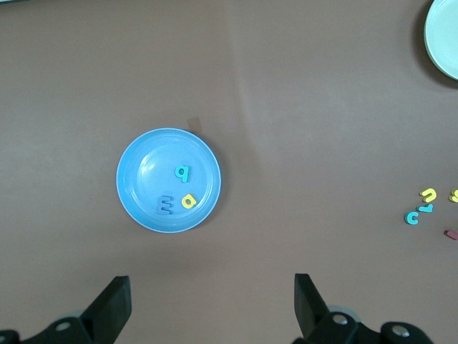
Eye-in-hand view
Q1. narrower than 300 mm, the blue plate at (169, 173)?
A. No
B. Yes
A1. B

